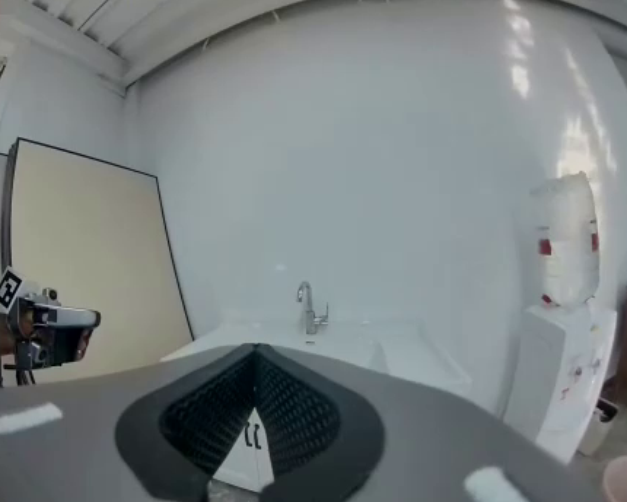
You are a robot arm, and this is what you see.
**Question:** What's farther from the viewpoint: the point at (388, 339) or the point at (260, 267)? Tell me briefly.
**Answer:** I think the point at (260, 267).

**Question:** Let me know the depth of the point at (255, 161). Answer in centimetres. Tell me briefly.
**Answer:** About 112.5 centimeters from the camera.

**Question:** Kindly provide the distance between the point at (423, 241) and the point at (222, 184). Answer in centimetres. Tell me briefly.
**Answer:** About 109.7 centimeters, straight-line.

**Question:** i need the depth for the point at (423, 241)
Answer in centimetres. Tell me briefly.
**Answer:** 102.7 centimeters, roughly.

**Question:** Is the distance from the camera to the point at (85, 273) smaller than the distance from the camera to the point at (222, 184)? Reply YES or NO.
**Answer:** YES

**Question:** Could you check if the point at (203, 263) is closer to the camera than 75 centimeters? Reply YES or NO.
**Answer:** NO

